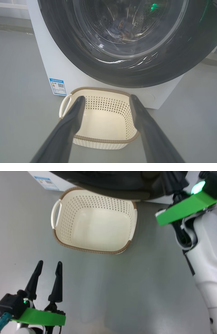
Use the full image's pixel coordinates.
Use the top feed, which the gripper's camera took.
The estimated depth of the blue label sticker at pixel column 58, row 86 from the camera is 535 millimetres.
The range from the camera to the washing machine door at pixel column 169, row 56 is 337 millimetres.
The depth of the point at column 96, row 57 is 386 millimetres.
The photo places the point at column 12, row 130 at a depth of 439 millimetres.
